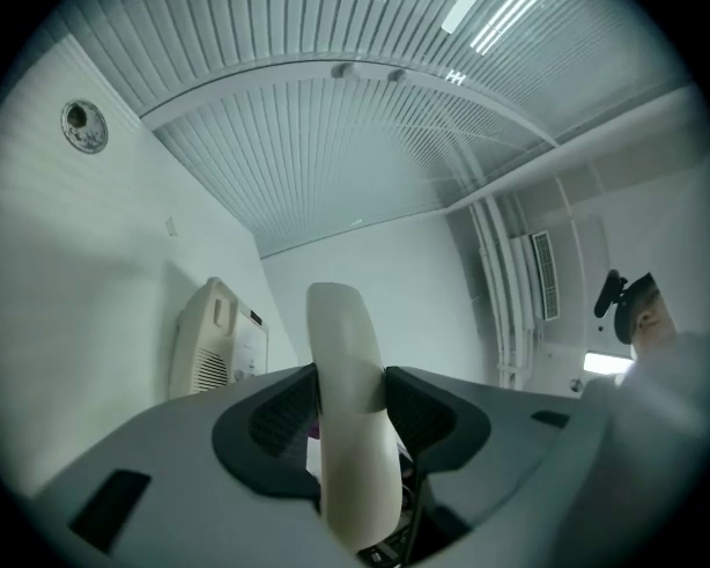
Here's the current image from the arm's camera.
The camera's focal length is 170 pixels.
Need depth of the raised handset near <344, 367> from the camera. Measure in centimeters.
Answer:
Maybe 9.4 cm.
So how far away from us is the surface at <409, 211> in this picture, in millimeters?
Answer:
The surface at <409, 211> sits about 1362 mm away.
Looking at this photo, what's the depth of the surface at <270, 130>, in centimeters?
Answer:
Somewhere near 27.7 cm.
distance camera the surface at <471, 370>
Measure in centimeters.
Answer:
It's 196.1 cm away.
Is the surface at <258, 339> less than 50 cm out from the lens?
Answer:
Yes
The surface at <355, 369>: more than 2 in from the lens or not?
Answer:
Yes
